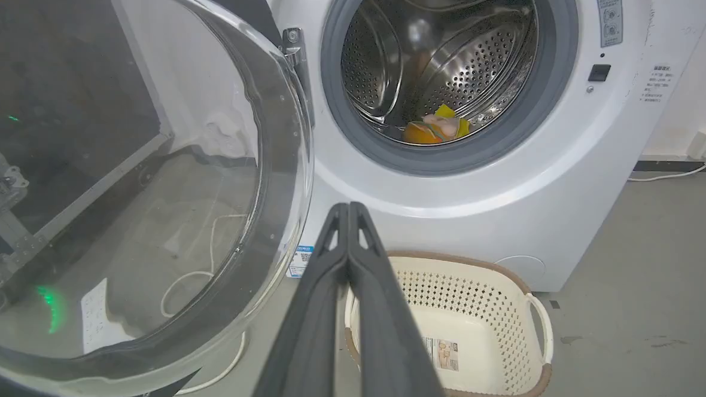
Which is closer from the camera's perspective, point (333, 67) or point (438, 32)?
point (333, 67)

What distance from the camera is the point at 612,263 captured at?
710 mm

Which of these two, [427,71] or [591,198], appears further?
[427,71]

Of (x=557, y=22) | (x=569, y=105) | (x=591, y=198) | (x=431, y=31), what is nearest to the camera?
(x=557, y=22)

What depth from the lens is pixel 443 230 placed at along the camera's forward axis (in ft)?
1.816

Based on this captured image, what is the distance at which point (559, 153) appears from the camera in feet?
1.477

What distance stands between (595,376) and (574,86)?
52.1cm

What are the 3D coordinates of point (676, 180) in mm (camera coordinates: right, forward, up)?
(1109, 940, 62)

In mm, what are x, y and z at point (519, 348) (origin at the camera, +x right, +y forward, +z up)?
(280, 486, -254)

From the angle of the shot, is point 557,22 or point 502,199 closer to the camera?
point 557,22

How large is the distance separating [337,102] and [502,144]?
0.870 feet

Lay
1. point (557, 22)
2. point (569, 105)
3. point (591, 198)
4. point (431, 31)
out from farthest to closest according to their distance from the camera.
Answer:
point (431, 31), point (591, 198), point (569, 105), point (557, 22)

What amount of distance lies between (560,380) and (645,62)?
536 millimetres

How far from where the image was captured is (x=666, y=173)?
3.169 ft

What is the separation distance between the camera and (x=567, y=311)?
62.3 centimetres

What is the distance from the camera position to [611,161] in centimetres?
42.7

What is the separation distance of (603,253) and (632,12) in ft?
2.085

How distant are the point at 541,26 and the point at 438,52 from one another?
392 mm

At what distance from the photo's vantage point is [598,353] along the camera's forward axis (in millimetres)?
550

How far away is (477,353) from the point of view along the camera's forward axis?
56.6 cm

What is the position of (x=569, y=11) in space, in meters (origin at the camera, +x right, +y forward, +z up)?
(0.263, 0.336, 0.227)

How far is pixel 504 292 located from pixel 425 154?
300 millimetres

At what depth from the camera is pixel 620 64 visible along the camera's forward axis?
1.195ft
